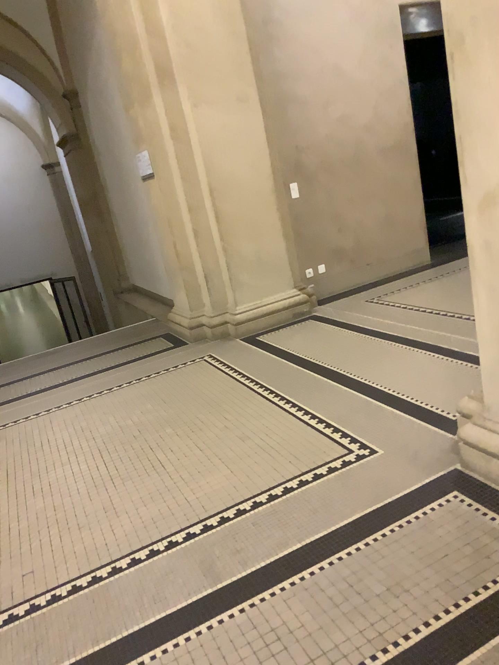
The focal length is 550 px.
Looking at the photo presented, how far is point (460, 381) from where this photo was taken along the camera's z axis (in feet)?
10.5

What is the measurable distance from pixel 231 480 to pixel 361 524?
0.75 metres

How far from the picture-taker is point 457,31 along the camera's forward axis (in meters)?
1.84

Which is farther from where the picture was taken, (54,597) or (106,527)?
(106,527)

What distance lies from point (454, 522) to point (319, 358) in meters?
2.07

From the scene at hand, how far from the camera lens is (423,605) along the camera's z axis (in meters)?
1.72

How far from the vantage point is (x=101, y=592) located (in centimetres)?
210

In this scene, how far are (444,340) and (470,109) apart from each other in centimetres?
226

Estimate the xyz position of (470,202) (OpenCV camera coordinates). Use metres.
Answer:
(0.79, -0.44, 1.97)

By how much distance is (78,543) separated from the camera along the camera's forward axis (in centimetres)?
244

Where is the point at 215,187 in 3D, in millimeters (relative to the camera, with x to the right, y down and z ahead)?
(-292, -1241, 4934)

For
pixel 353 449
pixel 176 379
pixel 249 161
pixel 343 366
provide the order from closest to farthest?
pixel 353 449 < pixel 343 366 < pixel 176 379 < pixel 249 161

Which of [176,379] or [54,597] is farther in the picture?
[176,379]

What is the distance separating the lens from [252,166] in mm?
4879

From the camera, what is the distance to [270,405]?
3.47m

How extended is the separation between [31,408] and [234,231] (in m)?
2.28

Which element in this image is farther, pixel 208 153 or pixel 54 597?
pixel 208 153

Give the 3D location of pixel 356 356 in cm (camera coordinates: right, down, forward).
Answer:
(77, 22, 394)

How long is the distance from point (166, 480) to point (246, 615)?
1.09 m

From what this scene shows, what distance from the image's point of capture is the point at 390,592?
1792 mm

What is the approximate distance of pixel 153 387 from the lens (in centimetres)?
427

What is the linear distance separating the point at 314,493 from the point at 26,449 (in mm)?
2086

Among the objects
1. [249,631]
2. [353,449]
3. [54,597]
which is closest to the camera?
[249,631]
